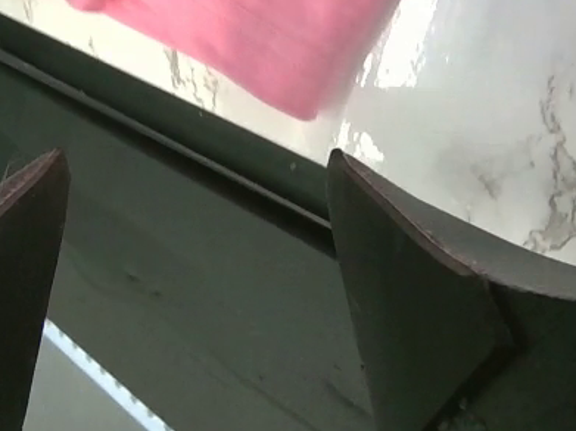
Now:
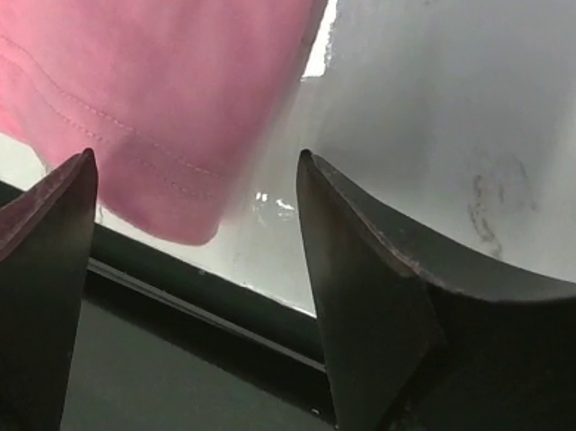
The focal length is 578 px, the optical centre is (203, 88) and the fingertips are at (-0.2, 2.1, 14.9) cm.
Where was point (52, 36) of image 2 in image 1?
out of view
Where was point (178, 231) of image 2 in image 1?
[288, 103]
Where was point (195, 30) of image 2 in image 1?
out of view
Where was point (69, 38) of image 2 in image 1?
out of view
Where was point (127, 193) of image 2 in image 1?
[249, 68]
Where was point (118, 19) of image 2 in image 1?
out of view
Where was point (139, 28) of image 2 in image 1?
out of view
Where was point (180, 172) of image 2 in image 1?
[295, 54]
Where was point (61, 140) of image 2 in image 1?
[193, 27]
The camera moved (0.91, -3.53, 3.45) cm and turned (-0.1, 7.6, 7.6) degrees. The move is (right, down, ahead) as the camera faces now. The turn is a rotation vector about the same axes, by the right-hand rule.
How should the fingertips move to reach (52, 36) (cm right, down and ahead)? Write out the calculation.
In image 1: out of view, so can't triangulate
Depth by eye ≈ 17.5 cm
Right of the camera = (x − centre x) × depth ÷ focal length = (52 − 203) × 17.5 ÷ 578 = -4.6 cm
Down from the camera = (y − centre y) × depth ÷ focal length = (36 − 88) × 17.5 ÷ 578 = -1.6 cm
Offset = (right, down, depth) − fingertips = (-4.6, -1.6, 17.5) − (-0.2, 2.1, 14.9) = (-4.4, -3.7, 2.6) cm
Would the fingertips close on that exact spot? no
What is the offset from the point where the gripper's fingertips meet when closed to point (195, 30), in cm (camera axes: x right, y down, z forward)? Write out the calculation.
In image 1: out of view, so can't triangulate
Depth by eye ≈ 15.2 cm
Right of the camera = (x − centre x) × depth ÷ focal length = (195 − 203) × 15.2 ÷ 578 = -0.2 cm
Down from the camera = (y − centre y) × depth ÷ focal length = (30 − 88) × 15.2 ÷ 578 = -1.5 cm
Offset = (right, down, depth) − fingertips = (-0.2, -1.5, 15.2) − (-0.2, 2.1, 14.9) = (0.0, -3.6, 0.3) cm
Would the fingertips close on that exact spot? no
